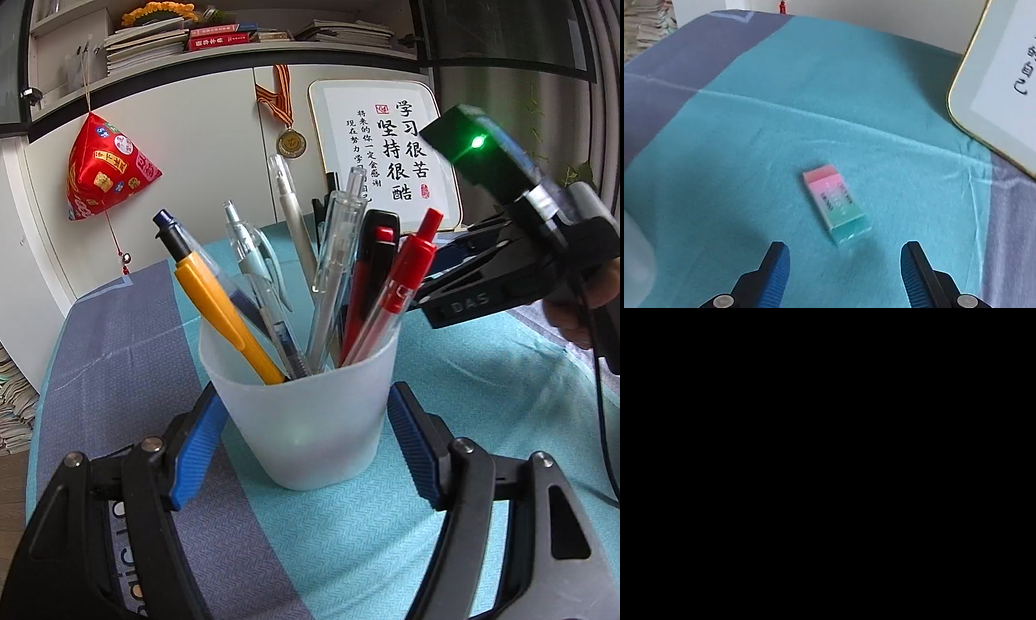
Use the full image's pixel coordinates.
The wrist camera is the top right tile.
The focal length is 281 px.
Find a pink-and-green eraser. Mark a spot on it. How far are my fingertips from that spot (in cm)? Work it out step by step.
Where the fingertips would meet: at (849, 252), depth ~ 12.9 cm
Pink-and-green eraser: at (838, 203), depth ~ 14.9 cm
Ahead = object depth - fingertip depth = 14.9 - 12.9 = 2.0 cm
Right of the fingertips ~ -0.6 cm
Down from the fingertips ~ -2.1 cm
Straight-line distance = sqrt(ahead**2 + right**2 + down**2) = sqrt(2.0**2 + (-0.6)**2 + (-2.1)**2) = 3.0 cm
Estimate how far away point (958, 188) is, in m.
0.170
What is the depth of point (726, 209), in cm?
15.3
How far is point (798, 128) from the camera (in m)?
0.196
